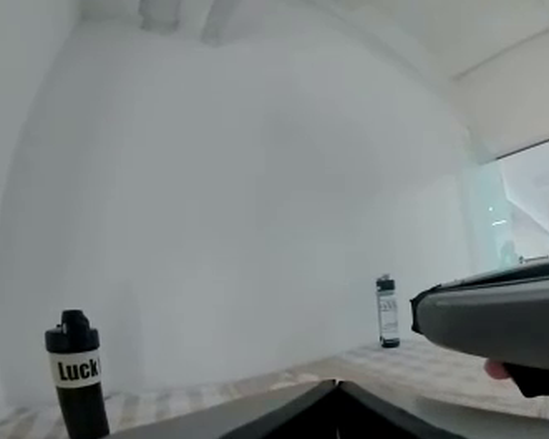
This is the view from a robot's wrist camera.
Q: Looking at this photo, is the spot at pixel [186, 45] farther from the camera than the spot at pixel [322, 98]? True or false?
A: False
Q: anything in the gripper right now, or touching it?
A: Nothing that I can see
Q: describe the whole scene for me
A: Two bottles stand on a light checked surface in front of a large plain white wall. The one on the left is black with a white band reading "Luck", and the one further right is clear with a dark lid. Grey and black hardware shows at the right and bottom edges, with a bit of a fingertip at the right.
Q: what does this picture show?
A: A wrist or gripper camera view of two drink bottles standing on a checked cloth-like surface against a white wall.
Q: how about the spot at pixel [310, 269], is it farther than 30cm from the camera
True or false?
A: True
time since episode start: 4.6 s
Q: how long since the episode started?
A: It's been 4.6 s since the episode started.
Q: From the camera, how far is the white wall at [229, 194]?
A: 73.9cm
